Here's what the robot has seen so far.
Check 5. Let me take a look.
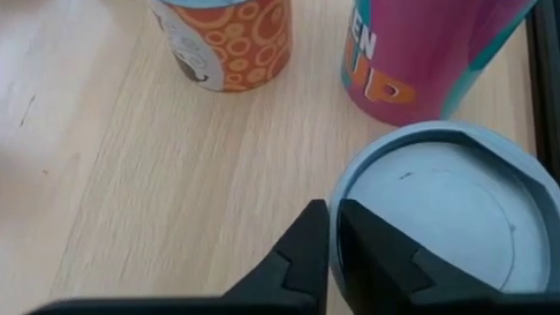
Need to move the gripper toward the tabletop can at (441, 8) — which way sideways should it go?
right
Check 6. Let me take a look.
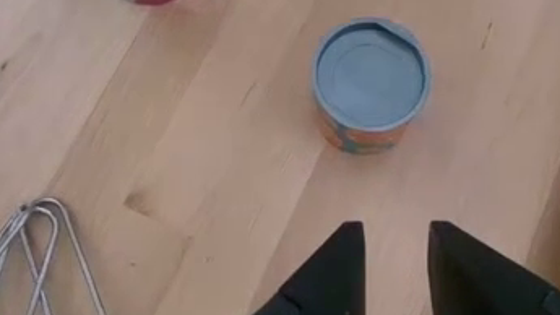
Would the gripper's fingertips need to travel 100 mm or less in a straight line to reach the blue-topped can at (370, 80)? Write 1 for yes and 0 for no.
0
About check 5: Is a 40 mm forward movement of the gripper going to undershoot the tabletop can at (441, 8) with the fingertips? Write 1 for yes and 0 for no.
0
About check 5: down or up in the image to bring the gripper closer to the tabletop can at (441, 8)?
up
